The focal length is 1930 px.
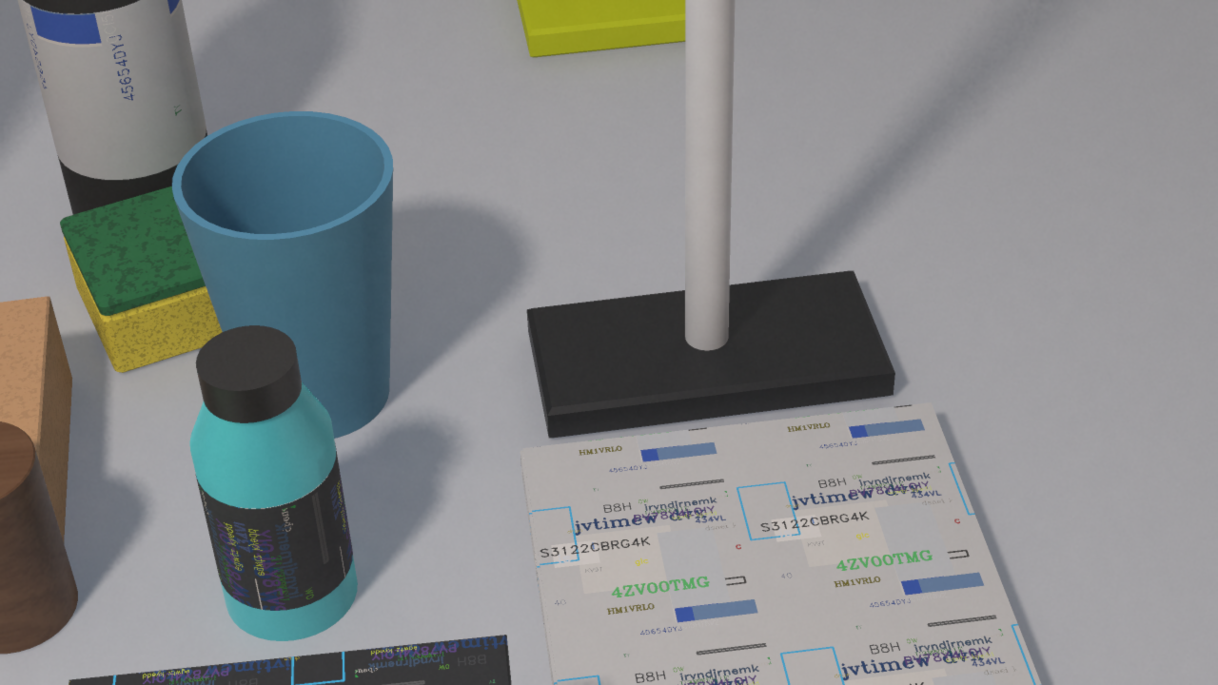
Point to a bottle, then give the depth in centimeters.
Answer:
[270, 488], 58.6 centimeters

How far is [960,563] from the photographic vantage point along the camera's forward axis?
2.070ft

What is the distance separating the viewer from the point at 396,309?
758mm

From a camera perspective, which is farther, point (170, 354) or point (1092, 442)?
point (170, 354)

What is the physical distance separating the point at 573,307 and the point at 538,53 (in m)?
0.200

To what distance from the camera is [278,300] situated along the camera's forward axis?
0.649 m

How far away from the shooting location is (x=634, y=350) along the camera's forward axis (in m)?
0.713

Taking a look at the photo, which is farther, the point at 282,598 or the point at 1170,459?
the point at 1170,459

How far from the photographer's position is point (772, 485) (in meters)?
0.660

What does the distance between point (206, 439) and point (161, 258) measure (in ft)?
0.538

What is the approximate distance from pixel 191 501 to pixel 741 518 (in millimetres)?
194

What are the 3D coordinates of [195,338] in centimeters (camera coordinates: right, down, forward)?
(-15.8, -0.2, 73.7)

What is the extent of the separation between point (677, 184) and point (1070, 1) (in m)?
0.238

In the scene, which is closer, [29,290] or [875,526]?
[875,526]

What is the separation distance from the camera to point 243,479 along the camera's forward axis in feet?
1.914

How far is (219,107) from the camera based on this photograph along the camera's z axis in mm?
870

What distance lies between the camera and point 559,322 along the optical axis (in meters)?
0.727

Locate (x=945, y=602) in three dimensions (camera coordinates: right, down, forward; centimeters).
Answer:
(10.8, 8.3, 61.8)
